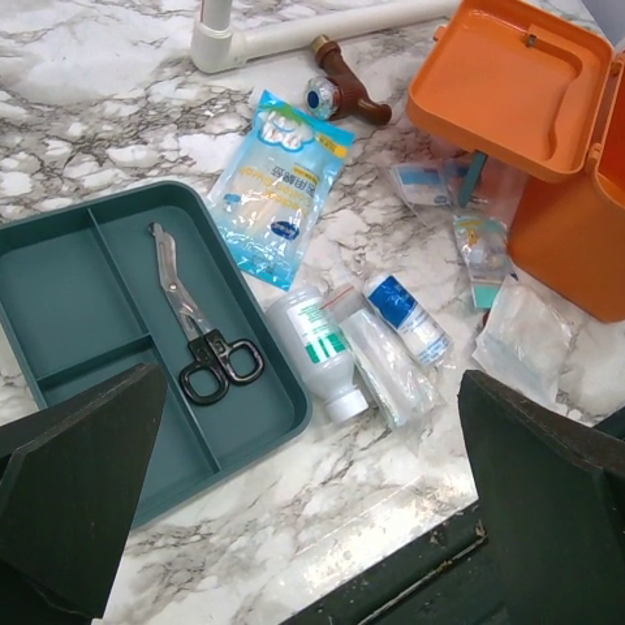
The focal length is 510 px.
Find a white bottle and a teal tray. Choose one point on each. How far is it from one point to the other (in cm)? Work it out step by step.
White bottle: pixel (311, 339), depth ≈ 36.2 cm
Teal tray: pixel (70, 279), depth ≈ 36.2 cm
Gap in the image plane ≈ 17.7 cm
Depth gap = 36.2 − 36.2 = 0.0 cm
Straight-line distance = √(gap in the image plane² + depth gap²) = √(17.7² + 0.0²) = 17.7 cm
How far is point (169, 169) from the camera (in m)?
0.42
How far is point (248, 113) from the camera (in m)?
0.47
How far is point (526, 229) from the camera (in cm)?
47.7
